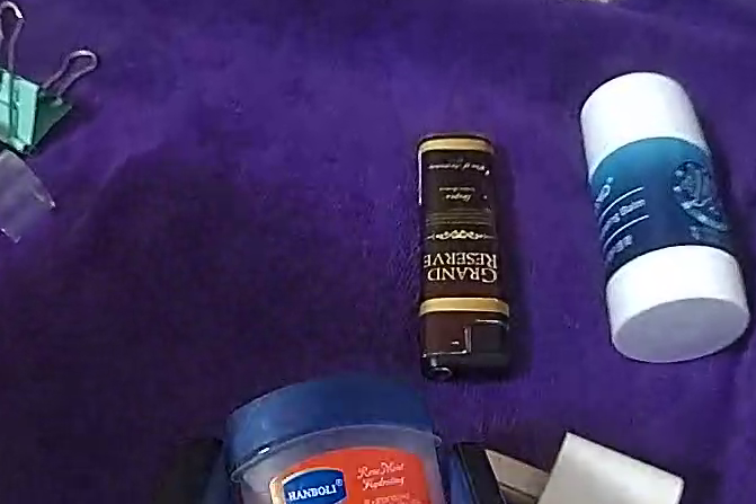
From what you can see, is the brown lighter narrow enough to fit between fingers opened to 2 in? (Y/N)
Y
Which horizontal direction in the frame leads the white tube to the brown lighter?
Left
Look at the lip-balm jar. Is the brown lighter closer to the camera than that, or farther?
Farther
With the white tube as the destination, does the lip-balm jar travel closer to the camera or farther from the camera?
Farther
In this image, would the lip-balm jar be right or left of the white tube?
Left
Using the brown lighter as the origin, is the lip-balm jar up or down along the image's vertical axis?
Down
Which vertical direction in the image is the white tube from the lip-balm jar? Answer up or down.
Up
